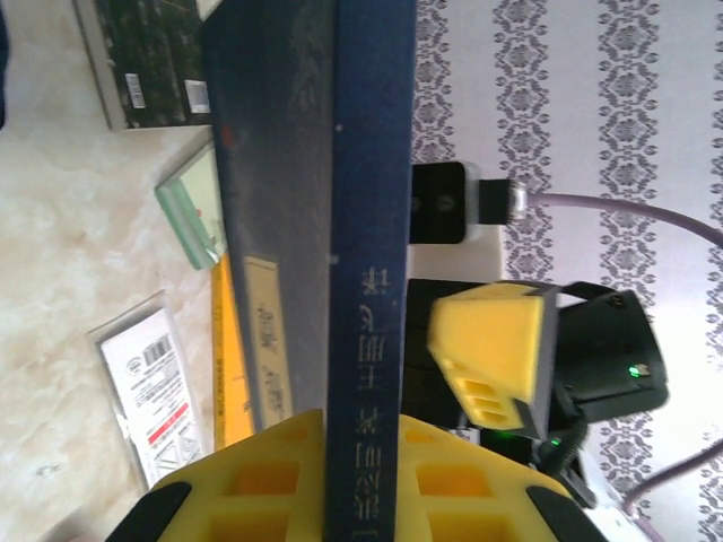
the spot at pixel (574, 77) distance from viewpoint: 24.1 inches.
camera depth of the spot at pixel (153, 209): 15.1 inches.
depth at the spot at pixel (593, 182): 24.8 inches.
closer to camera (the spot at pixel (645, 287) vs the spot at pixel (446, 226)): The spot at pixel (446, 226).
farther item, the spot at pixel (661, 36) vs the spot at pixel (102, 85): The spot at pixel (661, 36).
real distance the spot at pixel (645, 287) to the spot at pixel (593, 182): 6.7 inches.
